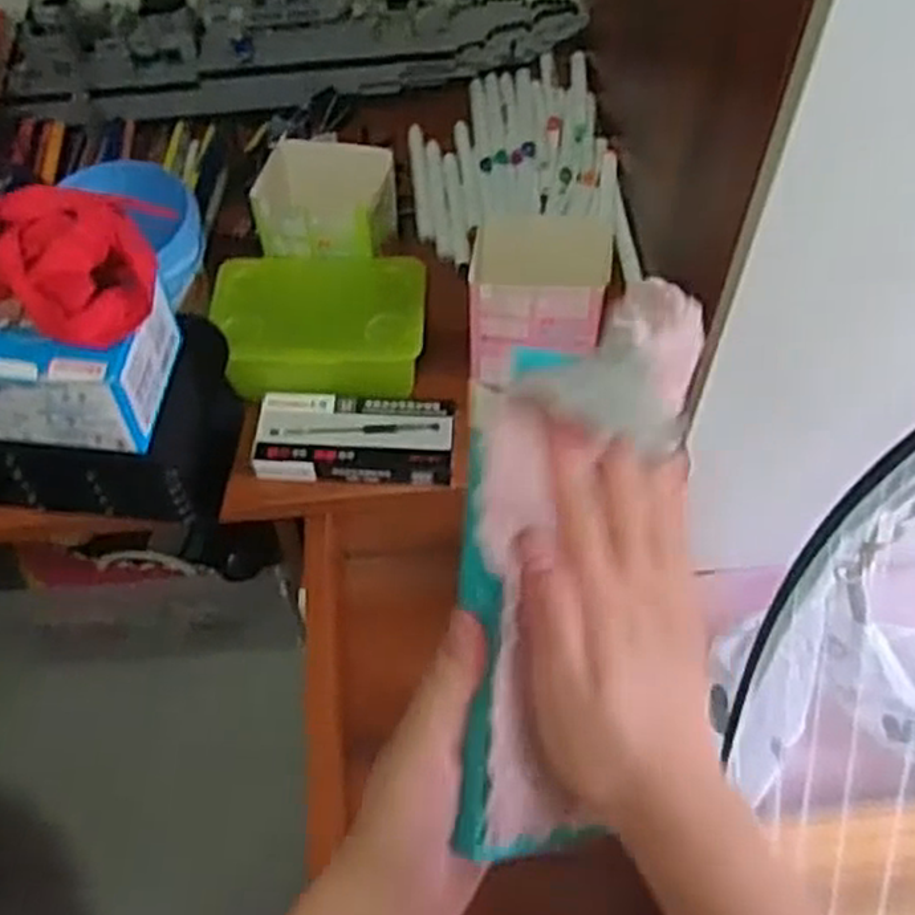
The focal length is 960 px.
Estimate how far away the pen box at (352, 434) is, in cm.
75.5
